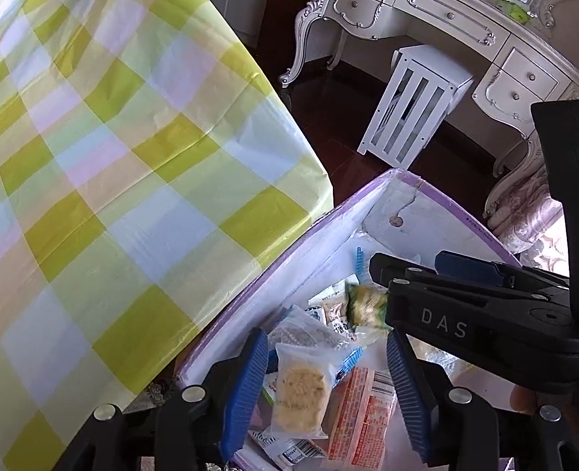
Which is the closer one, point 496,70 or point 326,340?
point 326,340

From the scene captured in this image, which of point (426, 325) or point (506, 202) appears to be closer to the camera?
point (426, 325)

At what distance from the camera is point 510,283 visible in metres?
0.149

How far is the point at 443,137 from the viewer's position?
60.10 inches

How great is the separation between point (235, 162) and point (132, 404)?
0.191m

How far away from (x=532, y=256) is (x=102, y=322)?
1427mm

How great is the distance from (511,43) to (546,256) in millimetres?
908

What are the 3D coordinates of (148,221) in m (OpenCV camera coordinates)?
(-0.097, -0.011, 0.199)

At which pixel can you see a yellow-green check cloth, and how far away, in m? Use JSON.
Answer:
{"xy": [74, 175], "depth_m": 0.208}

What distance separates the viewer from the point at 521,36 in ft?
2.240

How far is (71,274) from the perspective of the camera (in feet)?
0.545

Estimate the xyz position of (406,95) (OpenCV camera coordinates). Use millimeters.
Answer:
(401, -508, 974)

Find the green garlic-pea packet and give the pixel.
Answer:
(364, 304)

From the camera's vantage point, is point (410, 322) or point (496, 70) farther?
point (496, 70)

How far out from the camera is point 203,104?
0.814 feet

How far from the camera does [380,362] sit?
303mm

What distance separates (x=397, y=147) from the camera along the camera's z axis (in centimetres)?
114.1

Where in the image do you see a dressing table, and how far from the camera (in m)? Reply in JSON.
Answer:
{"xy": [453, 19], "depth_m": 0.829}

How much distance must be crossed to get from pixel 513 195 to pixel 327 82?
3.836 feet

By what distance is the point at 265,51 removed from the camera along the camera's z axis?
4.934ft

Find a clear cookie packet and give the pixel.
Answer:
(299, 389)
